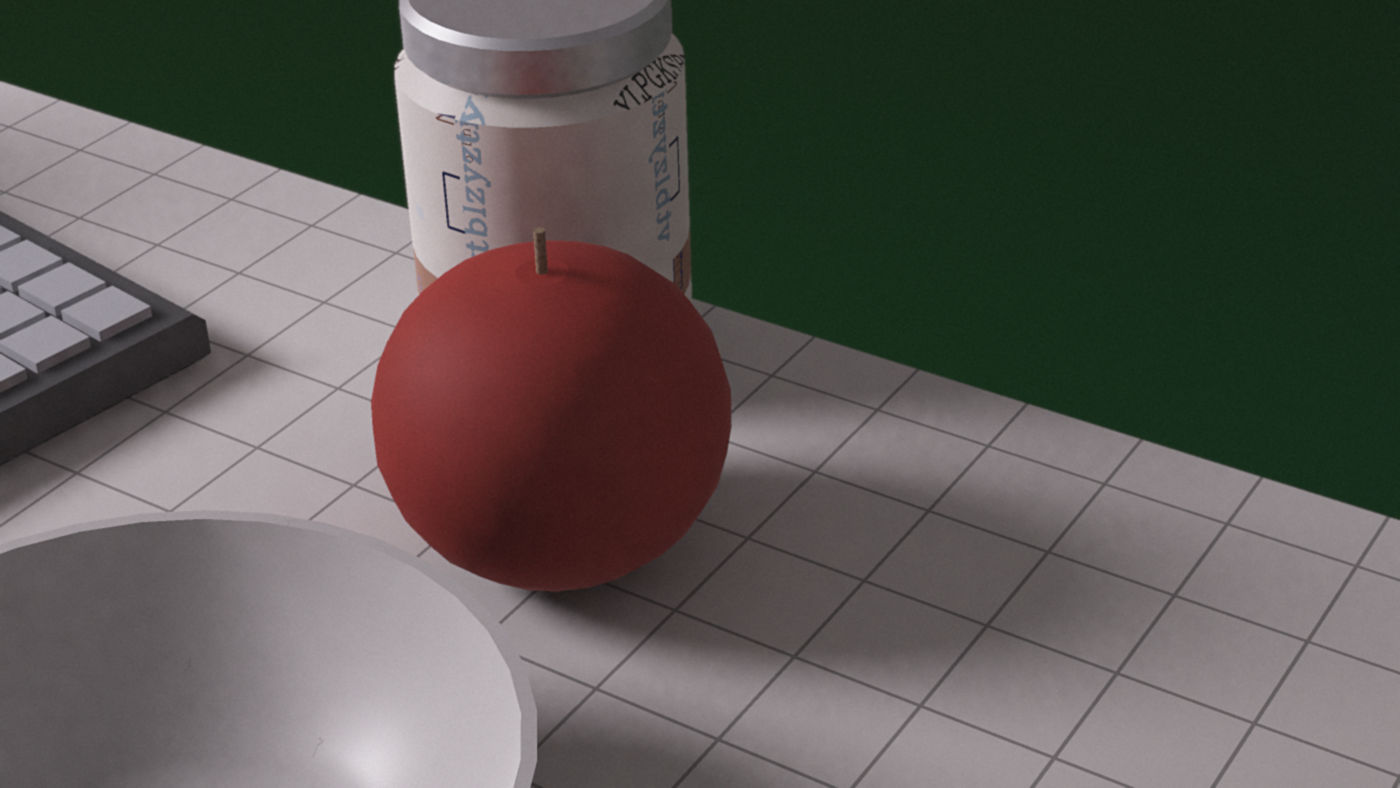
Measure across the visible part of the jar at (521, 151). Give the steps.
Real span ≈ 6.8 cm
Edges: (403, 151), (686, 151)
Span in pixels = 686 - 403 = 283 px
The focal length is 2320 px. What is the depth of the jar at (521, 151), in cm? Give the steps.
Distance = focal length × real span / span in pixels = 2320 × 6.8 / 283 = 55.7 cm
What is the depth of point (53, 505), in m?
0.553
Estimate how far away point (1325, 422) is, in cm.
222.4
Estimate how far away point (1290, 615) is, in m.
0.508
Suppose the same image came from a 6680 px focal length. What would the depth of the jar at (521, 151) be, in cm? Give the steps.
Distance = focal length × real span / span in pixels = 6680 × 6.8 / 283 = 160.5 cm
